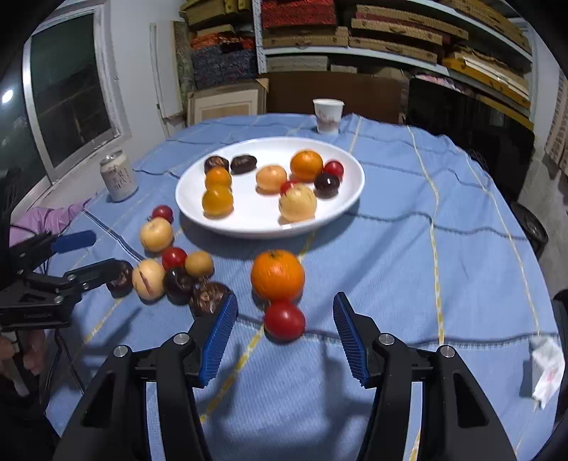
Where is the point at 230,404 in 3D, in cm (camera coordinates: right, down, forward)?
(-3.9, 11.7, 12.2)

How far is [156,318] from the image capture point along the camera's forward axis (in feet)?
0.569

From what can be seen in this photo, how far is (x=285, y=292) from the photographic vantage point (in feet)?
0.541

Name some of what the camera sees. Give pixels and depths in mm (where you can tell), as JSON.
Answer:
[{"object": "paper cup", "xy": [327, 115], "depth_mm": 439}, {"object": "drink can", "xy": [118, 176], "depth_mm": 302}, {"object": "white plate", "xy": [351, 192]}, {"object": "orange", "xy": [278, 275], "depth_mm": 165}, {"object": "crumpled white packet", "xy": [547, 369]}, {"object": "red tomato", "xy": [284, 320], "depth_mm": 150}]

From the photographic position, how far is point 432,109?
83.4 centimetres

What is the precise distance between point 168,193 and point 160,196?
0.050ft

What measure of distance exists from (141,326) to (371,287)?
0.222m

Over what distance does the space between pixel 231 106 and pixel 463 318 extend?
61.06 inches

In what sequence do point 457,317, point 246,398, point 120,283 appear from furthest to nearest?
point 120,283 → point 457,317 → point 246,398

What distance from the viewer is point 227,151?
351mm

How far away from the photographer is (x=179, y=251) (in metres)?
0.201

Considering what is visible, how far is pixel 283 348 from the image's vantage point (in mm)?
155

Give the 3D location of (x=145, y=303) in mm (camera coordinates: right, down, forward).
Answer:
(-143, 63, 185)

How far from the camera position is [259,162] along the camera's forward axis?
0.354 meters

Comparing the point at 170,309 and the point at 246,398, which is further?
the point at 170,309

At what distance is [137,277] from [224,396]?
132 mm

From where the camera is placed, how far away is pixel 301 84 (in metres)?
1.079
